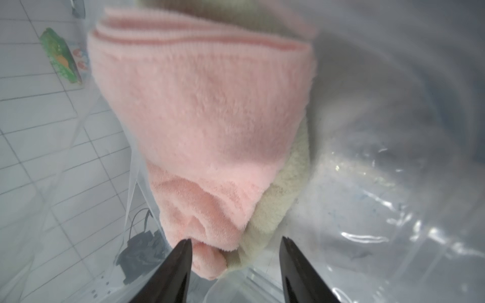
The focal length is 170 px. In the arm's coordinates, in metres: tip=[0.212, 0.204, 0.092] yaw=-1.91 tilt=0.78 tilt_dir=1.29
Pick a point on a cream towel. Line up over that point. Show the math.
Cream towel: at (284, 194)
Going straight down, the gripper lands at: (287, 198)
Gap right in the picture: about -0.002 m
Gap up in the picture: about 0.003 m
Picture right, in the arm's axes = (cos(yaw), sin(yaw)) = (cos(-1.91), sin(-1.91)) = (-0.333, -0.943)
Picture up, in the arm's axes = (-sin(yaw), cos(yaw)) = (0.943, -0.333)
Move = gap right * picture right + gap up * picture up = -0.002 * (-0.333, -0.943) + 0.003 * (0.943, -0.333) = (0.003, 0.001) m
Goal = tip + move = (0.212, 0.204) + (0.003, 0.001) = (0.215, 0.205) m
Length of the move = sqrt(0.003^2 + 0.001^2) = 0.003 m
Lined up already (within 0.02 m)? 0.003 < 0.02, so yes
